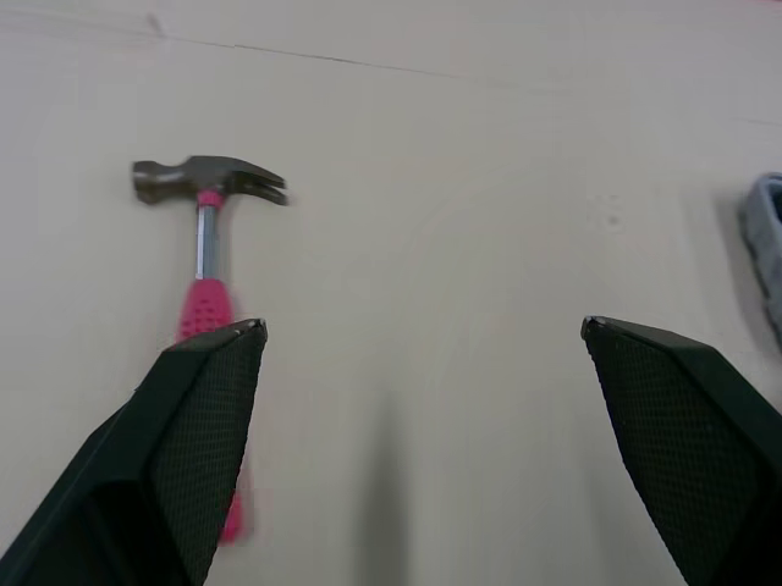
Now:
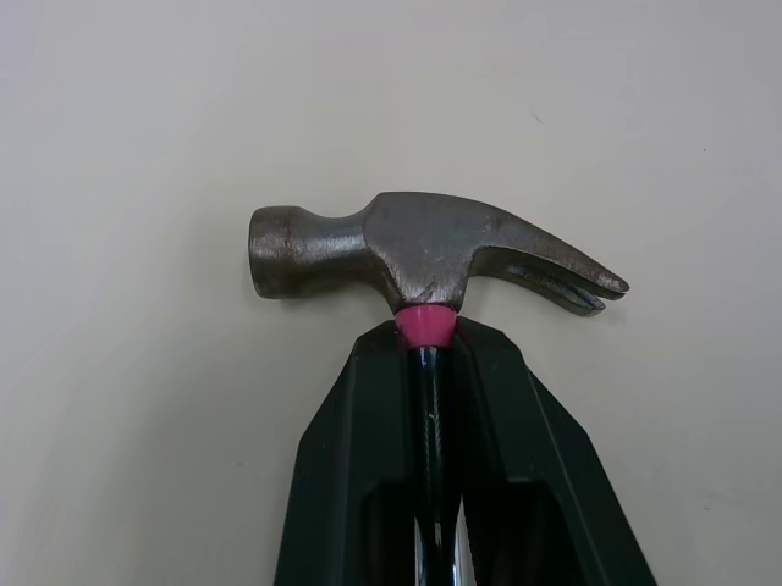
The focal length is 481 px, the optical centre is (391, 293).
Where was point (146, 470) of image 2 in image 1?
[134, 241]
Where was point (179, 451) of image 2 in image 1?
[150, 236]
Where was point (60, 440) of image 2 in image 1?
[92, 229]
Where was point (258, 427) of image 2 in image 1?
[188, 231]
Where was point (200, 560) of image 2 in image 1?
[156, 270]
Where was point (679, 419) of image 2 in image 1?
[368, 240]
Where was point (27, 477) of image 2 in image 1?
[75, 241]
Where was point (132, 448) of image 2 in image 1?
[128, 234]
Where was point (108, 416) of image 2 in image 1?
[117, 223]
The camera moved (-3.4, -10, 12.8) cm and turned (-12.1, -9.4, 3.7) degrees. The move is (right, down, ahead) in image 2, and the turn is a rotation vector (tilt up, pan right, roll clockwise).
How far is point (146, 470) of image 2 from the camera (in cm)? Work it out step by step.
Same point in image 1: (134, 241)
Lens distortion: small
Without the rotation = (134, 241) rotated by (12.1, 9.4, -3.7) degrees = (214, 156)
Parallax in y = 156 - 470 = -314 px
Pixels from centre = 156 - 293 = -137 px
Depth = (focal length · move down - pixels from centre · move ahead) / parallax = (481 · (-10) - (-137) · 12.8) / (-314) = (-4810 - (-1753.6)) / (-314) = -3056.4 / (-314) = 9.7 cm
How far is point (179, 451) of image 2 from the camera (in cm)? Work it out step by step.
Same point in image 1: (150, 236)
Lens distortion: small
Without the rotation = (150, 236) rotated by (12.1, 9.4, -3.7) degrees = (228, 149)
Parallax in y = 149 - 451 = -302 px
Pixels from centre = 149 - 293 = -144 px
Depth = (focal length · move down - pixels from centre · move ahead) / parallax = (481 · (-10) - (-144) · 12.8) / (-302) = (-4810 - (-1843.2)) / (-302) = -2966.8 / (-302) = 9.8 cm
